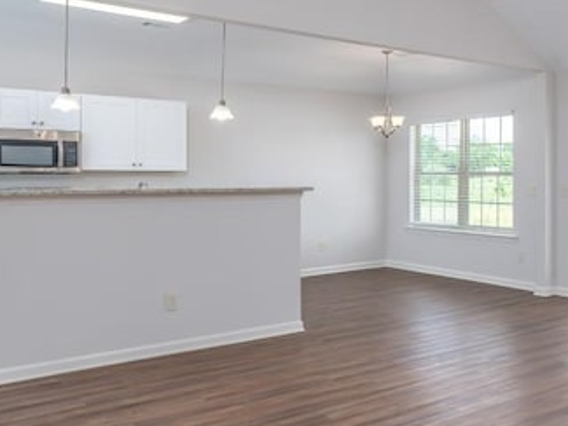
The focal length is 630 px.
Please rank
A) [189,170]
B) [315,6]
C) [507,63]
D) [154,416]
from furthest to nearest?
[189,170] > [507,63] > [315,6] > [154,416]

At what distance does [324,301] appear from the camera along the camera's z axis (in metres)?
6.90

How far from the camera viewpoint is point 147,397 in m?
4.10

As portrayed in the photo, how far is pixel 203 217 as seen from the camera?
518 centimetres

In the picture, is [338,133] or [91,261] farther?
[338,133]

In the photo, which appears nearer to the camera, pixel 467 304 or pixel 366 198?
pixel 467 304

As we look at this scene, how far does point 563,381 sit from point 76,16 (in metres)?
5.02

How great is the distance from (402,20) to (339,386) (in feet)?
9.93

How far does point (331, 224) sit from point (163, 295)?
426cm

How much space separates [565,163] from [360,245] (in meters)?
3.47

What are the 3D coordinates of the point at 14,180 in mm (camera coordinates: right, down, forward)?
(-2659, -345, 6961)

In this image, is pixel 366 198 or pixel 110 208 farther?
pixel 366 198

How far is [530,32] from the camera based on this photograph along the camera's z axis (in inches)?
239

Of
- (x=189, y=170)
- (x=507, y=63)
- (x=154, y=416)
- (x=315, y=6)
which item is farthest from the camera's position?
(x=189, y=170)

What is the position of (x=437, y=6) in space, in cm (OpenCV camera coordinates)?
(137, -185, 544)

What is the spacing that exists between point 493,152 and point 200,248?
429 cm

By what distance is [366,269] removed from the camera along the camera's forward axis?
30.1 ft

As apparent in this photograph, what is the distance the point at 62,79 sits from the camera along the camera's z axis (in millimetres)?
7130

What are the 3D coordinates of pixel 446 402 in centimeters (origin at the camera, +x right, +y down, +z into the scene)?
(96, 111, 369)

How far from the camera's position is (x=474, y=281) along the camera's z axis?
7.79 metres

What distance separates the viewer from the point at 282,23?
465 centimetres

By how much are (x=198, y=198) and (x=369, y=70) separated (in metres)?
3.78

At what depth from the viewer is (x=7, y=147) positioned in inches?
256
